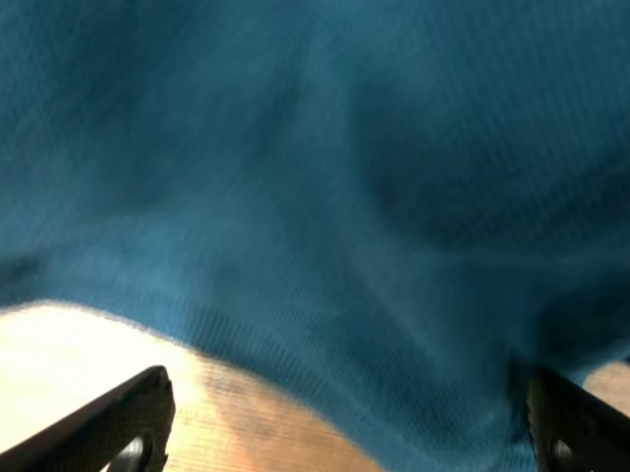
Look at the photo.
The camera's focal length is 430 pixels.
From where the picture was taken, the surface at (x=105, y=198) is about 11.4 centimeters away.
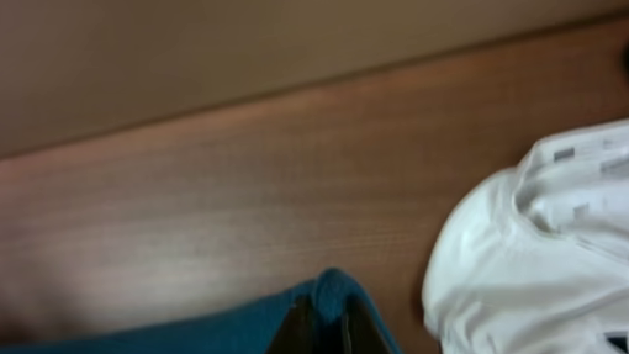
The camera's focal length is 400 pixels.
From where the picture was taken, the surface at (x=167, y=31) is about 26.6 centimeters away.
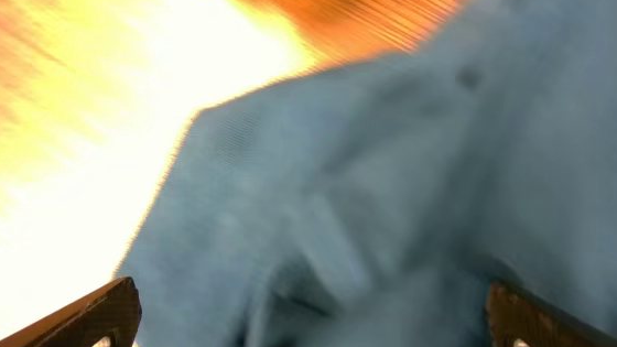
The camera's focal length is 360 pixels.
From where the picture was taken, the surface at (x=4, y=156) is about 20.7 centimeters away.
